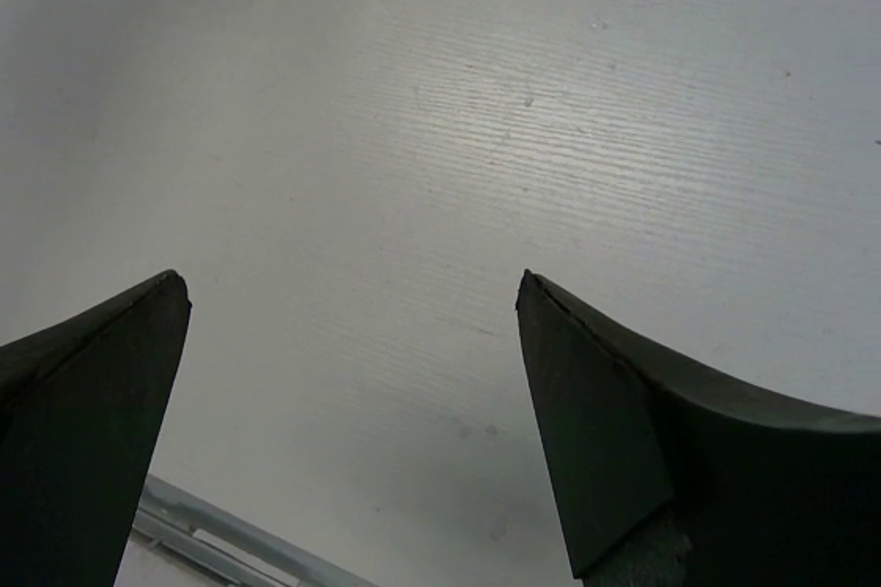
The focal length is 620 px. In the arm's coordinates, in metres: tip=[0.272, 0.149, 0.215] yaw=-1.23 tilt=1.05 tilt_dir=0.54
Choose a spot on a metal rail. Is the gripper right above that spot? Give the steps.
Metal rail: pixel (236, 540)
Going straight down, the gripper lands at: (484, 293)
Gap right in the image ≈ -0.154 m
Gap up in the image ≈ -0.152 m
Image right, in the arm's axes = (cos(yaw), sin(yaw)) = (cos(-1.23), sin(-1.23)) = (0.334, -0.942)
Image up, in the arm's axes = (-sin(yaw), cos(yaw)) = (0.942, 0.334)
Move = gap right * image right + gap up * image up = -0.154 * (0.334, -0.942) + (-0.152) * (0.942, 0.334) = (-0.195, 0.094) m
Target = tip + move = (0.272, 0.149) + (-0.195, 0.094) = (0.077, 0.243) m
Length of the move = sqrt((-0.195)^2 + 0.094^2) = 0.216 m
Lined up (within 0.02 m)? 0.216 >= 0.02, so no
